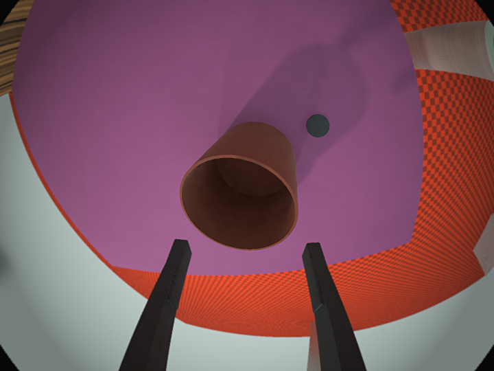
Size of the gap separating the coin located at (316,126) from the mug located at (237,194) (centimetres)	2.1 cm
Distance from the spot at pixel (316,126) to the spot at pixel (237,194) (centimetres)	11.6 cm
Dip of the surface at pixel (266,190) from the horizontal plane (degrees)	1°
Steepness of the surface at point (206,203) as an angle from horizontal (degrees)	90°
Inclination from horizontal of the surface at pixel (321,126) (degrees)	0°
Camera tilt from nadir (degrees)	35°
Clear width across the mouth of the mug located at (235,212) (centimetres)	8.5 cm
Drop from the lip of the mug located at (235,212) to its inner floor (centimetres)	7.9 cm
